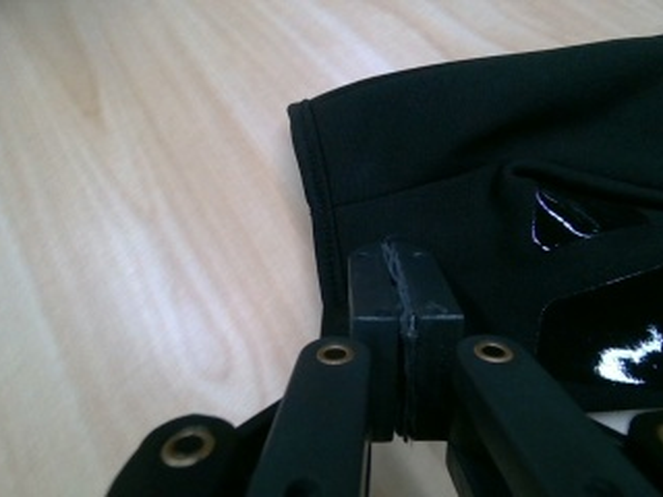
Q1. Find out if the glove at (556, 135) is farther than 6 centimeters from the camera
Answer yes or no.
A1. Yes.

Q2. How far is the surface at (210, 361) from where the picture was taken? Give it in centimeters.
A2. 11.7 centimeters.

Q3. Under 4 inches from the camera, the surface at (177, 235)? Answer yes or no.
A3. No.

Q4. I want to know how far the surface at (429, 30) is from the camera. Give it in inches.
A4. 6.2 inches.

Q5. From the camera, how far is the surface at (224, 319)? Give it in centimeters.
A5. 12.1 centimeters.

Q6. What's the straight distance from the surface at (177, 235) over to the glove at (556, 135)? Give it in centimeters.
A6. 10.9 centimeters.

